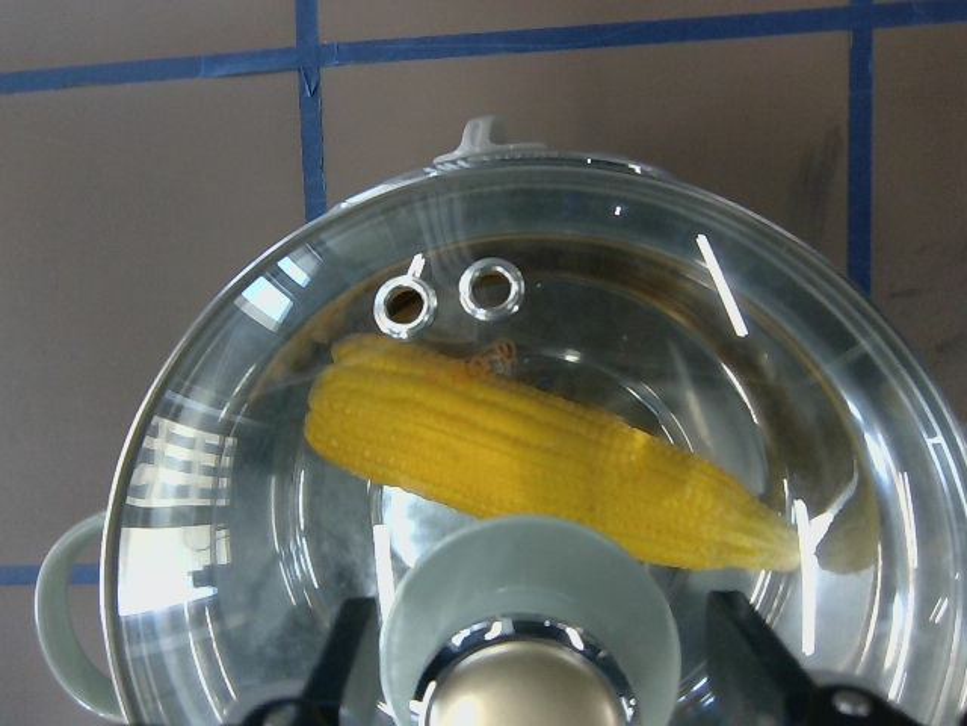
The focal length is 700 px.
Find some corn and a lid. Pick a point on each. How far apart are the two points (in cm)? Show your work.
Corn: pixel (425, 422), depth ≈ 23.0 cm
Lid: pixel (209, 528), depth ≈ 22.2 cm
Gap in the image plane ≈ 7.6 cm
Depth gap = 23.0 − 22.2 = 0.8 cm
Total distance = √(gap in the image plane² + depth gap²) = √(7.6² + 0.8²) = 7.6 cm
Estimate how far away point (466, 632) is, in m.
0.137
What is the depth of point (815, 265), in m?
0.178
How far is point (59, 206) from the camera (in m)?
0.331
